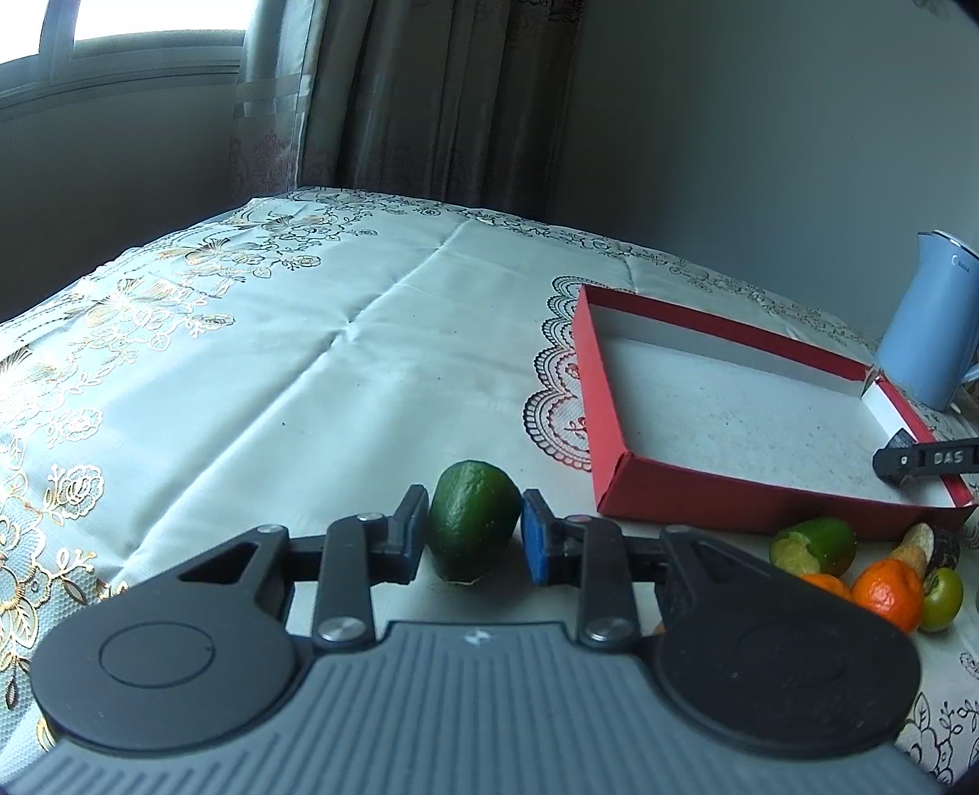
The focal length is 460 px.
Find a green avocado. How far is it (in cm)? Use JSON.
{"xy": [475, 528], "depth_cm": 12.6}
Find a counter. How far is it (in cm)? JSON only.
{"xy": [276, 380], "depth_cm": 21.7}
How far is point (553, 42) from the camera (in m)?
0.990
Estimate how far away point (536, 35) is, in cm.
91.4
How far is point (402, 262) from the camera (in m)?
0.383
